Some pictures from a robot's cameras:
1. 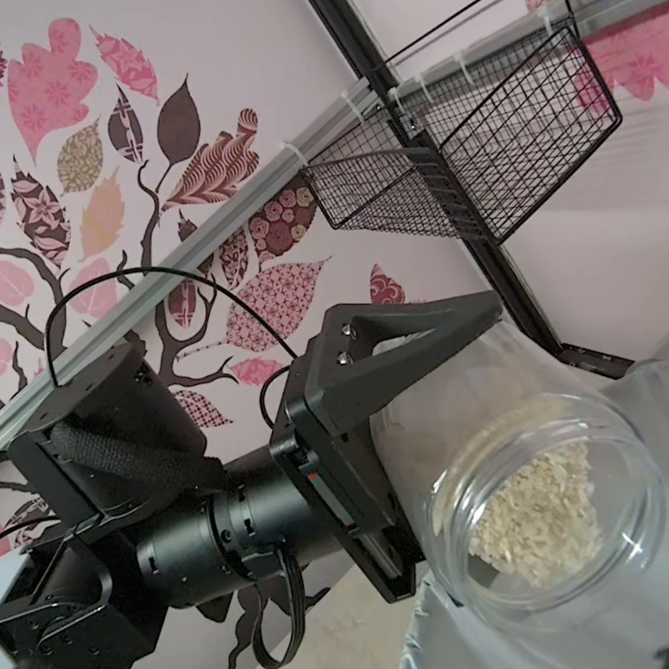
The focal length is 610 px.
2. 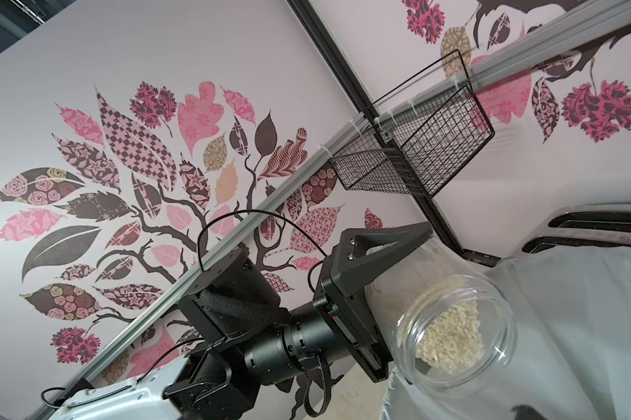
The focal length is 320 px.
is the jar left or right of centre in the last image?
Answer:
right
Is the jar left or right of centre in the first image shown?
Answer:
right
